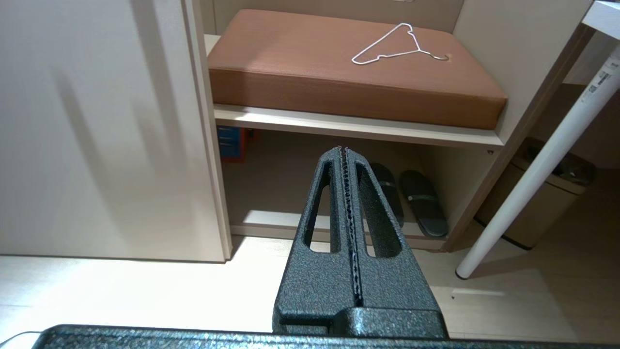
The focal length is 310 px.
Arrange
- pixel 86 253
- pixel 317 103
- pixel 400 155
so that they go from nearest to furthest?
pixel 317 103 < pixel 86 253 < pixel 400 155

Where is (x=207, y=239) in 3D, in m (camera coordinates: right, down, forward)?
(-0.270, 0.162, 0.804)

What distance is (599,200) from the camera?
46.27 inches

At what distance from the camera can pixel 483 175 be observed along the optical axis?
0.754 meters

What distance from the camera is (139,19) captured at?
1.505 ft

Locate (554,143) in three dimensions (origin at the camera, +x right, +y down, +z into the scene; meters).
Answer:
(0.461, -0.063, 0.586)

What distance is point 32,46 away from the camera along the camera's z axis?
481 millimetres

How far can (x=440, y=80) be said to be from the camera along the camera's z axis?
0.693 meters

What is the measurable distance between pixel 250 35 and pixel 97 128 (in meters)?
0.418

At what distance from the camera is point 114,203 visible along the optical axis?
711 mm

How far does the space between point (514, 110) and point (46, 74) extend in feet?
2.909

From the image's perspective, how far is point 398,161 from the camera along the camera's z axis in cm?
115.4

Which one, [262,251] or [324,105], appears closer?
[324,105]

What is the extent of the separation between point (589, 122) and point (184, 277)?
0.949 meters

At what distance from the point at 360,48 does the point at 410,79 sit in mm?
179

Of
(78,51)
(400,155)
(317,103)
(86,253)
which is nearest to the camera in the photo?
(78,51)

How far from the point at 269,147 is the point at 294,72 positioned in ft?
1.732

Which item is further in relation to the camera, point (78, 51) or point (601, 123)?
point (601, 123)

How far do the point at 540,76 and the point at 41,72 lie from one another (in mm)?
890

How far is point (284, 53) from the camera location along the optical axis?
72.2 centimetres

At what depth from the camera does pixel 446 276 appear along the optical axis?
2.973 ft

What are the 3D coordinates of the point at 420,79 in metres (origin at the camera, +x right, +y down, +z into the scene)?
(0.241, -0.216, 0.689)
